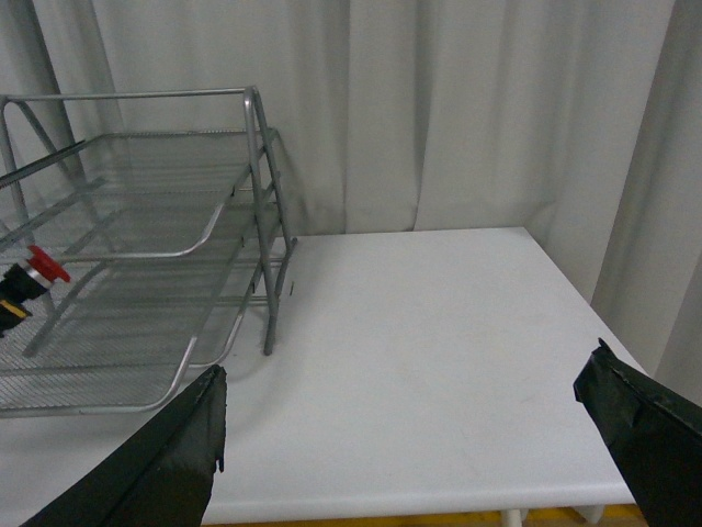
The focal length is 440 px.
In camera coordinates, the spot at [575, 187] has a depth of 0.69 m.
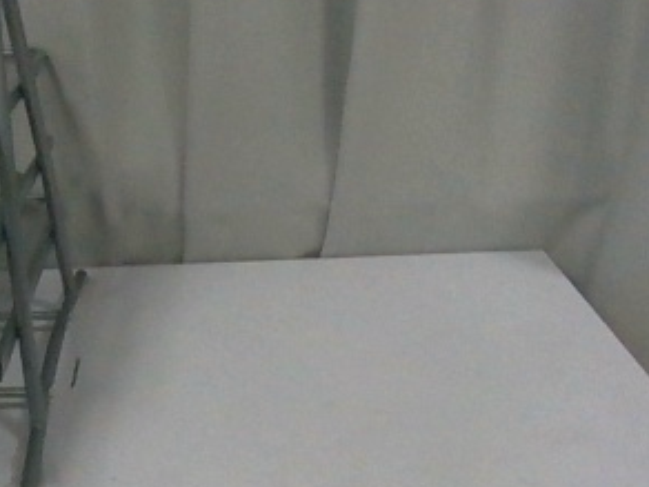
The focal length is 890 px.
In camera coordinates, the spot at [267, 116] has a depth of 0.71 m.
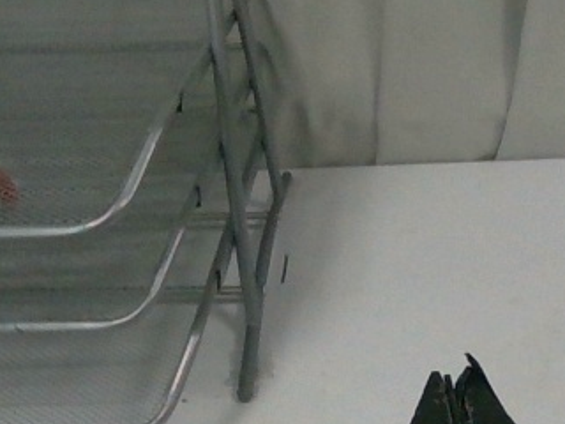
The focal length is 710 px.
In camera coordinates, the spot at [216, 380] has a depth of 0.46 m.
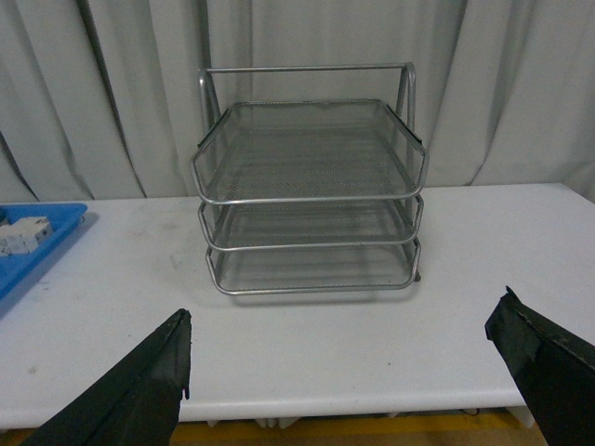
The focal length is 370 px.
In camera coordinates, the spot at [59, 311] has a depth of 0.49 m.
